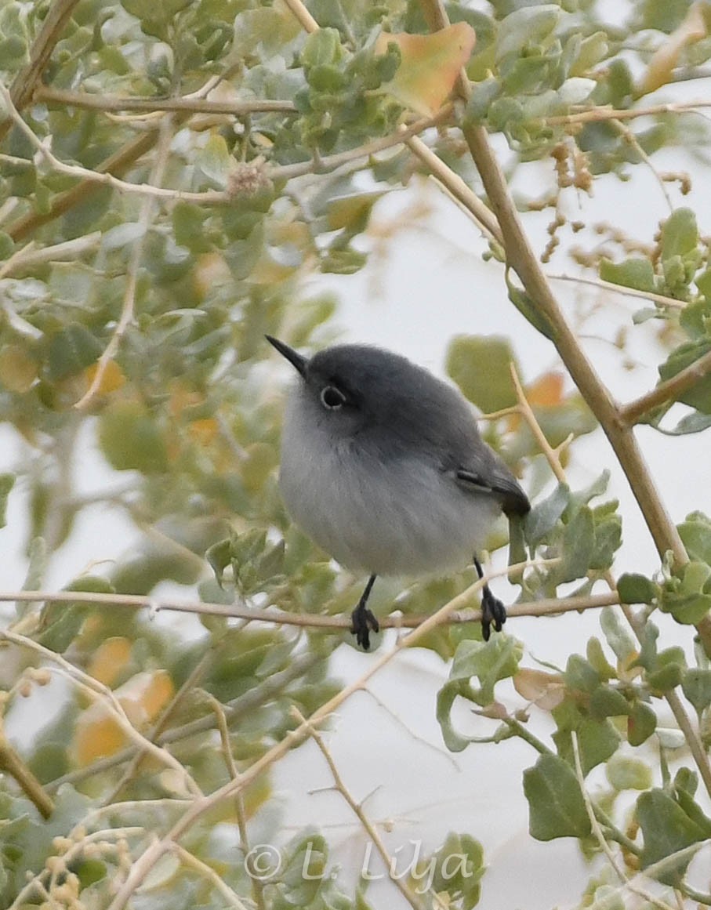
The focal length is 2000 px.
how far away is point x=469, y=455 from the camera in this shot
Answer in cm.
50.4
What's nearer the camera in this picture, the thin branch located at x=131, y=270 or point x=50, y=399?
thin branch located at x=131, y=270
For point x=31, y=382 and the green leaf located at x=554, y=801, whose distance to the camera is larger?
point x=31, y=382
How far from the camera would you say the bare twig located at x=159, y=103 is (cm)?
35.2
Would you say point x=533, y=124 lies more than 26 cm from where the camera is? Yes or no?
yes
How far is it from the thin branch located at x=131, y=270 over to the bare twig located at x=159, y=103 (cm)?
3.5
